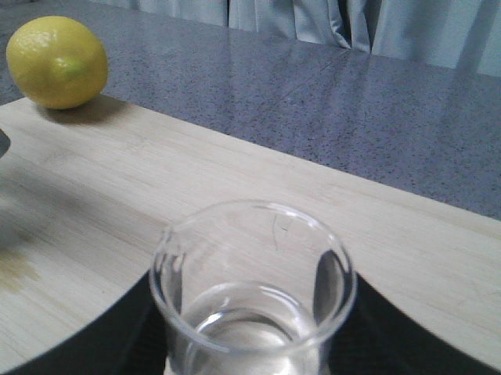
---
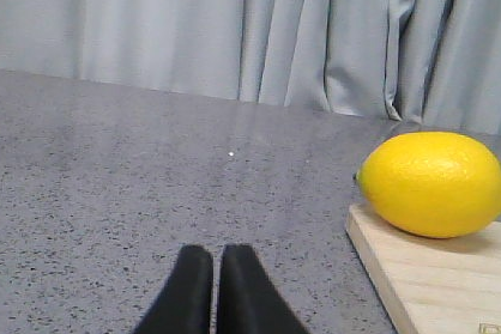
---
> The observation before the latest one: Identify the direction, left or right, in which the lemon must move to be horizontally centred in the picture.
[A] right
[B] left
A
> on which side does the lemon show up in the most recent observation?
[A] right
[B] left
A
